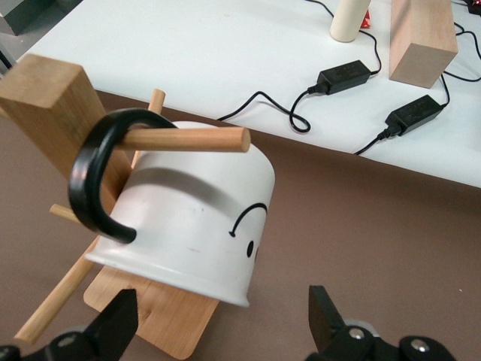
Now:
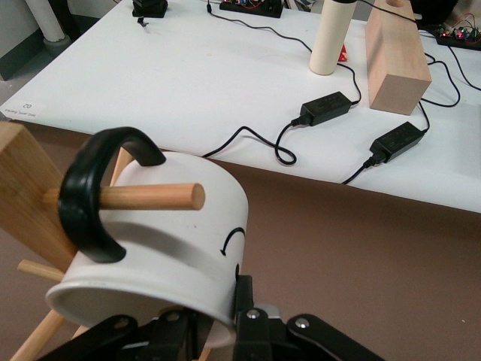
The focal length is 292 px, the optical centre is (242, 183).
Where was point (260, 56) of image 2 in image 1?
[279, 19]
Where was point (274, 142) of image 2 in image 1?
[289, 109]
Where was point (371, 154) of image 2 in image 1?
[386, 126]
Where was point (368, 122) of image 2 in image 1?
[386, 94]
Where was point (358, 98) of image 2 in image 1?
[378, 68]
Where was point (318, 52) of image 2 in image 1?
[340, 17]
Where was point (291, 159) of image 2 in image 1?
[305, 126]
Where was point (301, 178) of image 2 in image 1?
[314, 146]
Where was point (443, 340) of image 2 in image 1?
[438, 305]
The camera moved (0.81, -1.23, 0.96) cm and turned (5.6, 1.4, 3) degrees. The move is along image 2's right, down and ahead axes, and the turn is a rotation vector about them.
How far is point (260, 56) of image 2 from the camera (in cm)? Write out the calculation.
In image 1: (279, 19)
Lens distortion: small
Corrected for the turn = (279, 19) rotated by (-5.6, -1.4, -3) degrees = (263, 54)
Shift in x = 263 - 260 = 3 px, too small to triangulate
Estimated depth ≈ 76.7 cm
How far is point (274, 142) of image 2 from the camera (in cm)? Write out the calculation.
In image 1: (289, 109)
Lens distortion: small
Corrected for the turn = (289, 109) rotated by (-5.6, -1.4, -3) degrees = (278, 137)
Shift in y = 137 - 142 = -5 px, too small to triangulate
Estimated depth ≈ 58.7 cm
